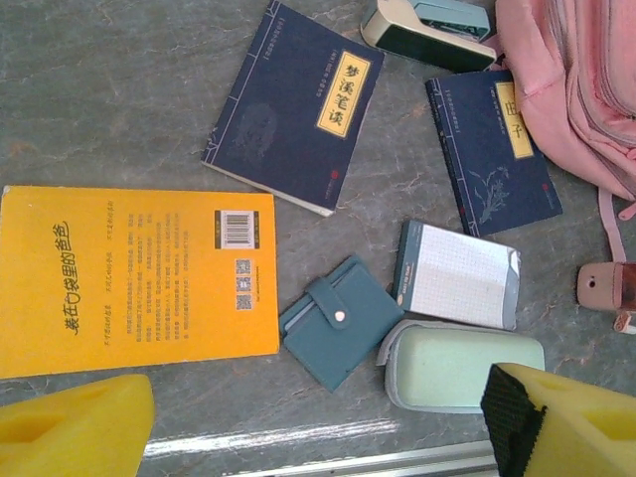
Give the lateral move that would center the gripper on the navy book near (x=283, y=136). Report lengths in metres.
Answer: 0.034 m to the left to line up with the navy book near (x=283, y=136).
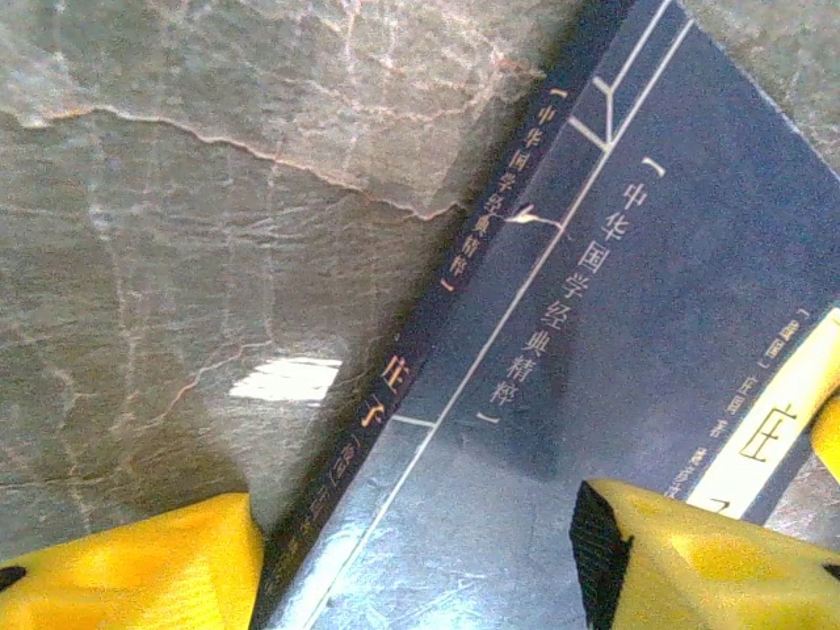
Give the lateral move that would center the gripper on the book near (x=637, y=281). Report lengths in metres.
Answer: 0.037 m to the right to line up with the book near (x=637, y=281).
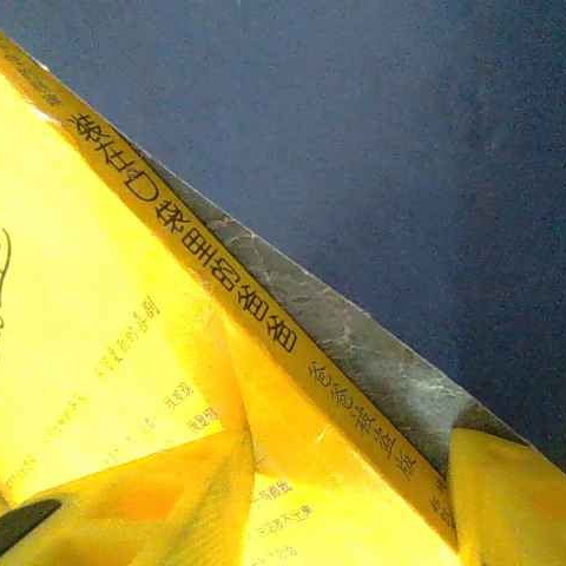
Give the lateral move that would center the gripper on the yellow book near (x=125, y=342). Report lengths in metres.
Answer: 0.048 m to the left to line up with the yellow book near (x=125, y=342).
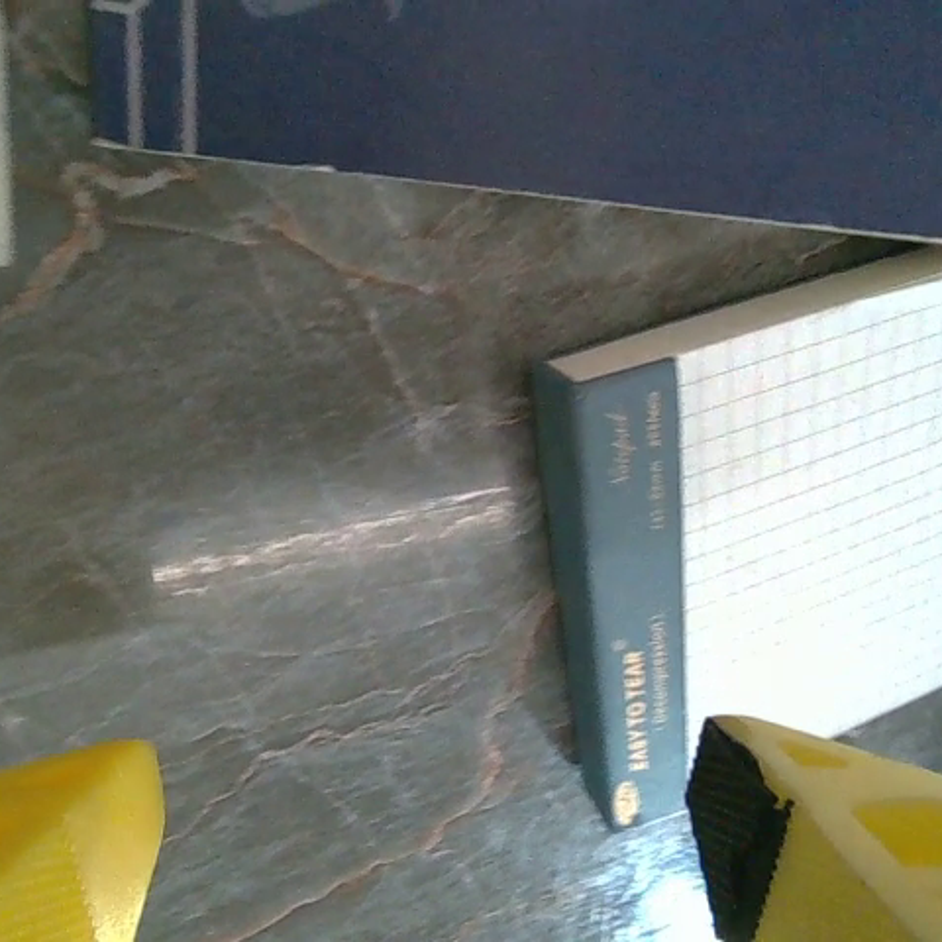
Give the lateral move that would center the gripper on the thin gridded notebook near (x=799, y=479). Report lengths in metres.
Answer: 0.059 m to the right to line up with the thin gridded notebook near (x=799, y=479).
